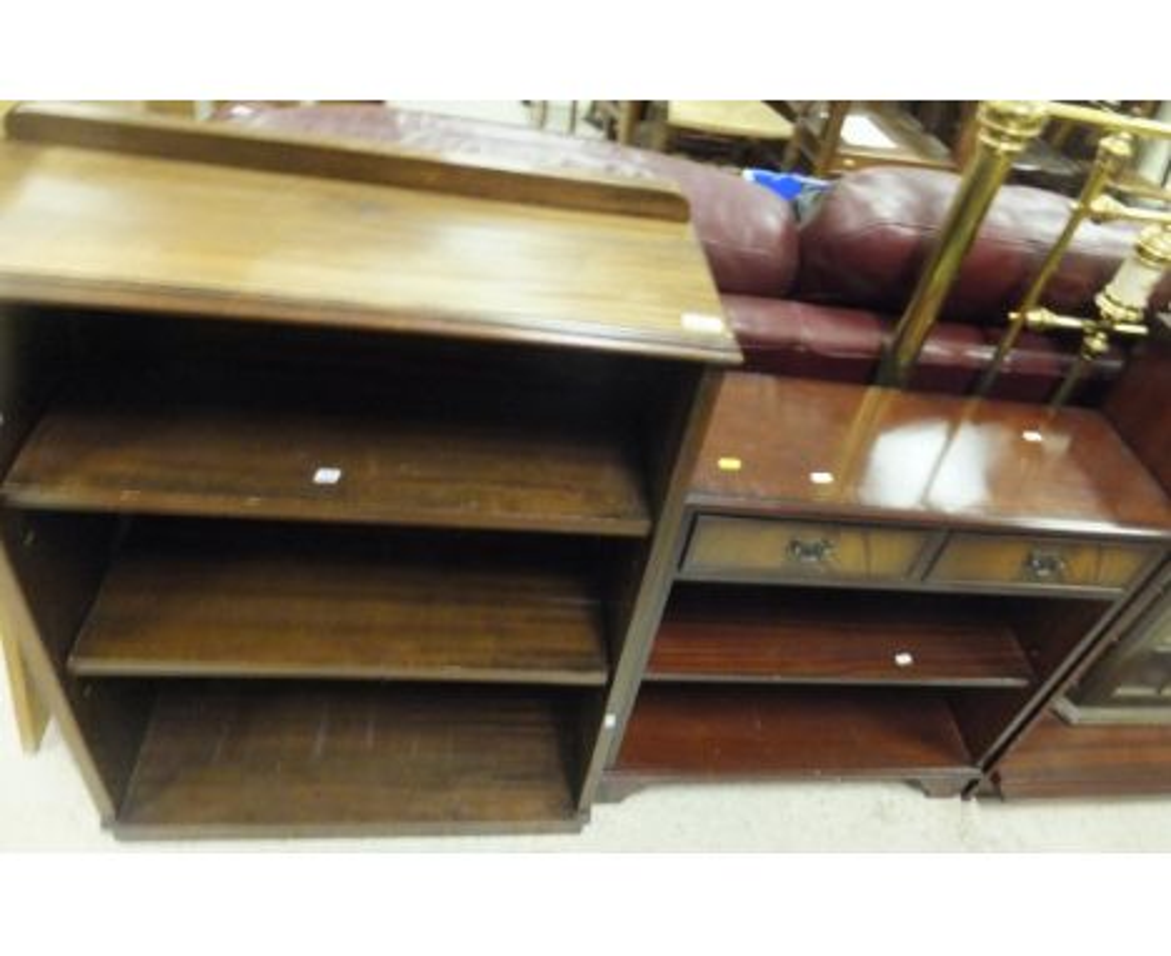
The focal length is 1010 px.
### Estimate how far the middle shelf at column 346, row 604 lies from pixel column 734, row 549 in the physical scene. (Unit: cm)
63.7 centimetres.

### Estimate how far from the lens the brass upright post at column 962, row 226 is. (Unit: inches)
64.0 inches.

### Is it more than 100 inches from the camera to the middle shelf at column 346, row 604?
No.

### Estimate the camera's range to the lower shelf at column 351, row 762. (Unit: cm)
190.6 centimetres.

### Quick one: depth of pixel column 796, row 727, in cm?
205.2 centimetres.

